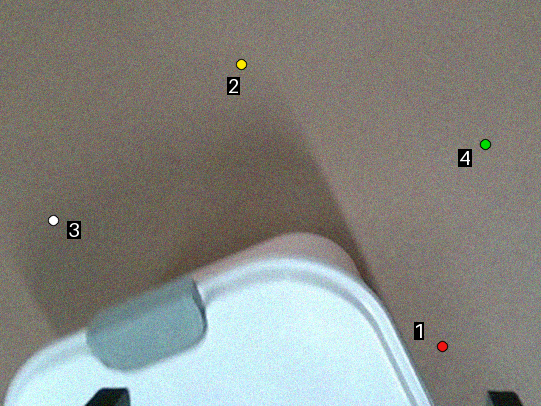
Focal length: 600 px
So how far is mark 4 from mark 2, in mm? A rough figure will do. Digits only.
189
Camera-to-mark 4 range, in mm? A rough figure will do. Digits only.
429
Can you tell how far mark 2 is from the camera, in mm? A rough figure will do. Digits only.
441
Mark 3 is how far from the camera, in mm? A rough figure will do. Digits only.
492
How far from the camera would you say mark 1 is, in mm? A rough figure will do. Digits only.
473
